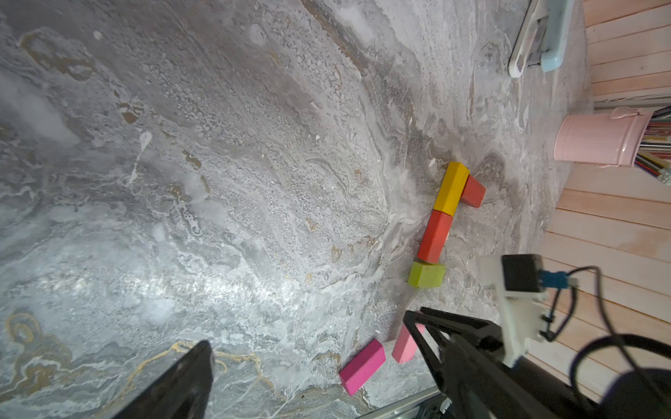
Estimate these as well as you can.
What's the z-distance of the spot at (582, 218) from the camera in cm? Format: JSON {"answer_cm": 62.5}
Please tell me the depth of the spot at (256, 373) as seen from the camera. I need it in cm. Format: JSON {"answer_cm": 20.6}
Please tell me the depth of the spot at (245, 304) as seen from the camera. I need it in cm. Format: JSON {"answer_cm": 18.3}
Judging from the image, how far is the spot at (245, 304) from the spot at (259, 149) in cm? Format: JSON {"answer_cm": 11.1}
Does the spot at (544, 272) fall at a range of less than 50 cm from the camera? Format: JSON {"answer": true}
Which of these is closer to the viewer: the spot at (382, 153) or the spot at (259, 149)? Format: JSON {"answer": "spot at (259, 149)"}
